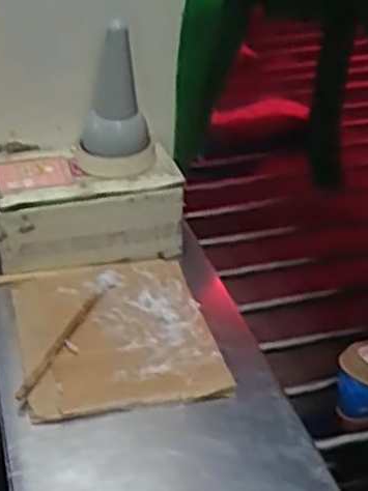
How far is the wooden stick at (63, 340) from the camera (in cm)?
69.0
